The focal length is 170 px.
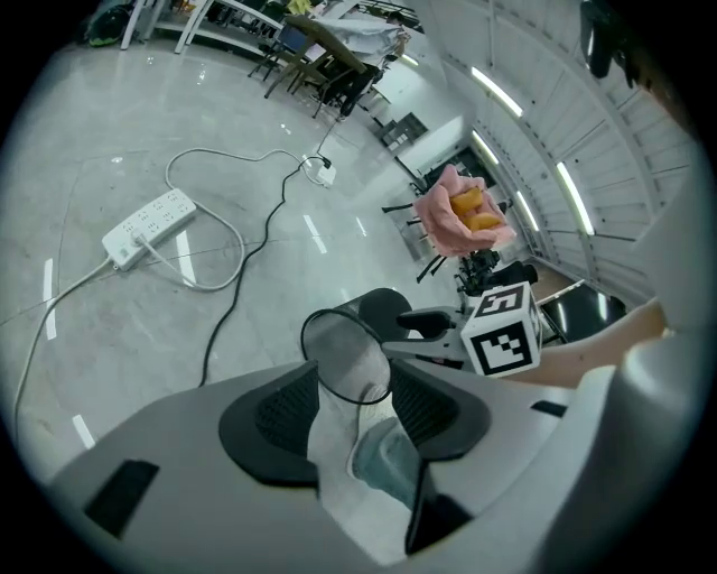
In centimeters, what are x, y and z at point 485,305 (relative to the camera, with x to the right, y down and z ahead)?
(14.2, 2.7, 16.0)

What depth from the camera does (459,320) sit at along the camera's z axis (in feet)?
0.667

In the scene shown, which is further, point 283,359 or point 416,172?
point 416,172

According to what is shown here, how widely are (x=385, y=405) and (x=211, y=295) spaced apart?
0.584m

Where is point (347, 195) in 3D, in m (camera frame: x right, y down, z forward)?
(-0.050, -0.501, 0.932)

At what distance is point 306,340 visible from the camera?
416mm

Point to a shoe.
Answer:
(387,459)

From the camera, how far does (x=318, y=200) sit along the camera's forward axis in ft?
2.325

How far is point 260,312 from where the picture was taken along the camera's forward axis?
0.364 meters

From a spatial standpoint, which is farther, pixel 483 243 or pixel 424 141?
pixel 424 141

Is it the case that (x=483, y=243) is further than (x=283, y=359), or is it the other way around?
(x=483, y=243)

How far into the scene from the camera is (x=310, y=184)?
2.346 ft

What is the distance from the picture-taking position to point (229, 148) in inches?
17.40

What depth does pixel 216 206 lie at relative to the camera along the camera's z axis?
364mm

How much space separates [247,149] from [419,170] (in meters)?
6.264

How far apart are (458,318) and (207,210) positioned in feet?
1.936

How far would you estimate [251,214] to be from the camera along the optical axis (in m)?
0.439

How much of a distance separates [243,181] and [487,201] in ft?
5.639
